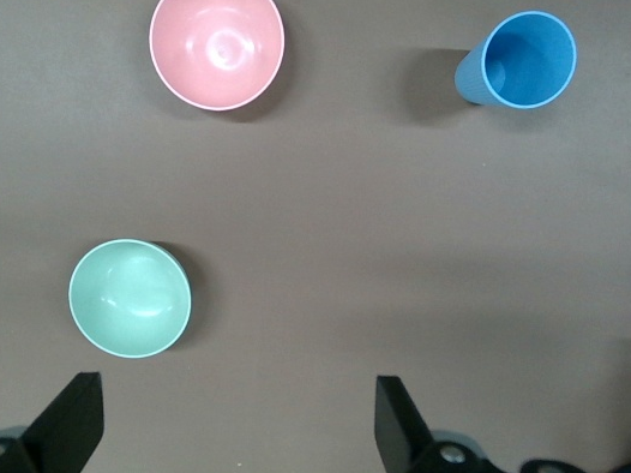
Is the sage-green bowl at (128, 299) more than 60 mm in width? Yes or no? Yes
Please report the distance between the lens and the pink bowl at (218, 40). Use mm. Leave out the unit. 503
